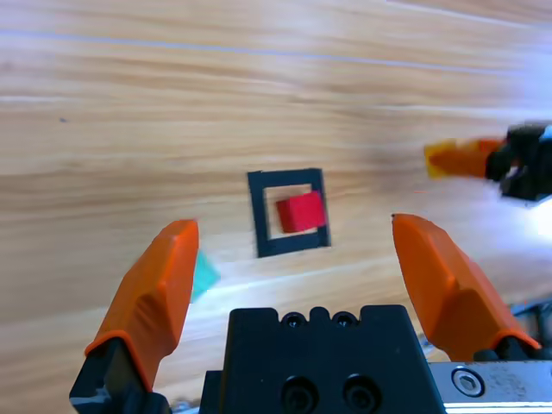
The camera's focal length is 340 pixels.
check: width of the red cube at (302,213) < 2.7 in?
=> yep
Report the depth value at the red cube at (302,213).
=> From the lens, the red cube at (302,213) is about 38.3 cm away.
